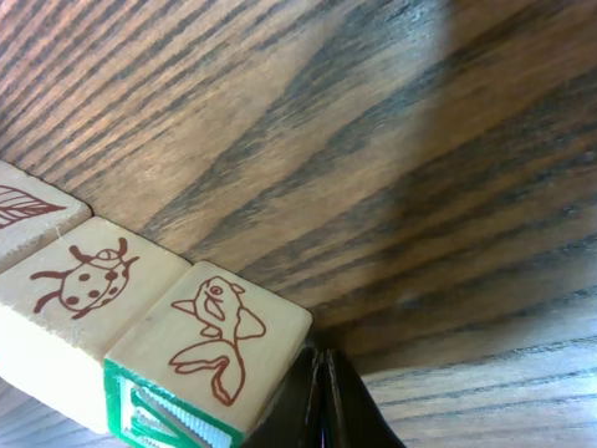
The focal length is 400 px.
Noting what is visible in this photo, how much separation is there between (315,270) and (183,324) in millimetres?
28

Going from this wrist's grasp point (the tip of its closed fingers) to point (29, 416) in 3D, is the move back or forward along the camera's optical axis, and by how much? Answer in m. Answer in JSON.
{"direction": "forward", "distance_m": 0.102}

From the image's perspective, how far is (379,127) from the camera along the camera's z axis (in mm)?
65

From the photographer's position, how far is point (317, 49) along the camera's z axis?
6.2 cm

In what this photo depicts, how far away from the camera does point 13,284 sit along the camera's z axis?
80 mm

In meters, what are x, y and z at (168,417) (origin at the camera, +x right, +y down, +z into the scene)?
(-0.023, 0.034, 0.073)

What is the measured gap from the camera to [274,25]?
63 mm

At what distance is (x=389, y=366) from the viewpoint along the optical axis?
0.298 feet

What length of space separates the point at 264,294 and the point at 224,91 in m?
0.044

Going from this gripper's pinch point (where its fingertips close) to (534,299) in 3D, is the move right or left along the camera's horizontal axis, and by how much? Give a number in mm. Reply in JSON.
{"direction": "right", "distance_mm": 37}

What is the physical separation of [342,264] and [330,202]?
0.014 meters

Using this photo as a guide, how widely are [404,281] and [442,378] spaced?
2.7cm

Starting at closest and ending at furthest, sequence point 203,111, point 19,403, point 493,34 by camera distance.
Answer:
point 493,34
point 203,111
point 19,403

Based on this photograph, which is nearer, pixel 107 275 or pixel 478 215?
pixel 478 215

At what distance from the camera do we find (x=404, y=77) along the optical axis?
59 mm

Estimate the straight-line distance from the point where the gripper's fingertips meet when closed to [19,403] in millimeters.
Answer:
174

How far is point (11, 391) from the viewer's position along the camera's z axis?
188mm

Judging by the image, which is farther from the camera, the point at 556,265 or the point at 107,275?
the point at 107,275

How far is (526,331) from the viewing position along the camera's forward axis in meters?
0.073

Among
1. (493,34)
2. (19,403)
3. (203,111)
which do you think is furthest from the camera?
(19,403)

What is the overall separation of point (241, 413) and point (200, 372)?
1.0 centimetres

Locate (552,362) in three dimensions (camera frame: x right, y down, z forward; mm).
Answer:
(49, 27, 74)

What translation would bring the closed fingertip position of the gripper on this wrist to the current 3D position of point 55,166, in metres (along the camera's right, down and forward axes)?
(-0.063, -0.048, 0.004)

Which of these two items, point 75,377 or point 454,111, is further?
point 75,377

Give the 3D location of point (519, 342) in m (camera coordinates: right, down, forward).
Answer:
(0.042, 0.023, 0.075)

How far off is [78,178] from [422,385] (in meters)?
0.093

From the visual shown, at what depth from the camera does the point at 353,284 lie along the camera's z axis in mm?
83
